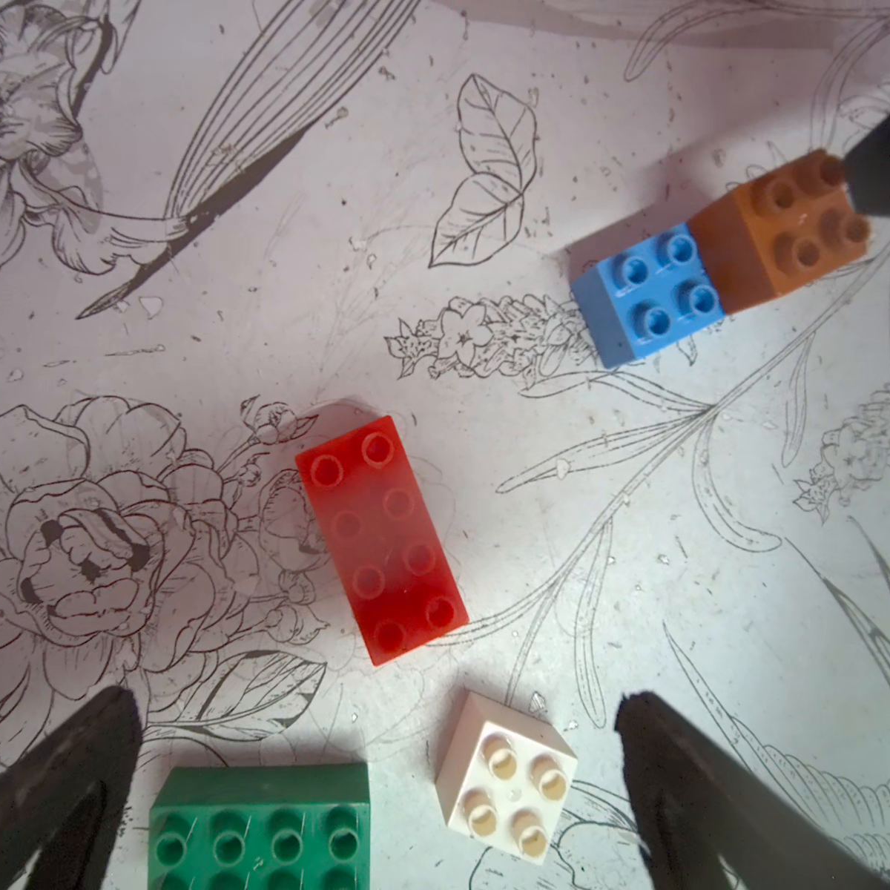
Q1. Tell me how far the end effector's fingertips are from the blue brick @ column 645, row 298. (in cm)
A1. 13.9

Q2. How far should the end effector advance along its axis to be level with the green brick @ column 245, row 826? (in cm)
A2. 1.9

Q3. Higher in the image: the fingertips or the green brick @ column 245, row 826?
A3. the fingertips

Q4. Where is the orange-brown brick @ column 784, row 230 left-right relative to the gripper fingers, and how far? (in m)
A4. right by 0.113

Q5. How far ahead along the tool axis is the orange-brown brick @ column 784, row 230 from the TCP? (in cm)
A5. 8.7

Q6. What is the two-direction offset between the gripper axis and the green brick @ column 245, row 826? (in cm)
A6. left by 4.0, then down by 7.1

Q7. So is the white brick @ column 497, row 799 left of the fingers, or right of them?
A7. right

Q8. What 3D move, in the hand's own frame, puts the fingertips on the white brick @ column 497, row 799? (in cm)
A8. right by 3.4, then down by 7.1, then forward by 2.6

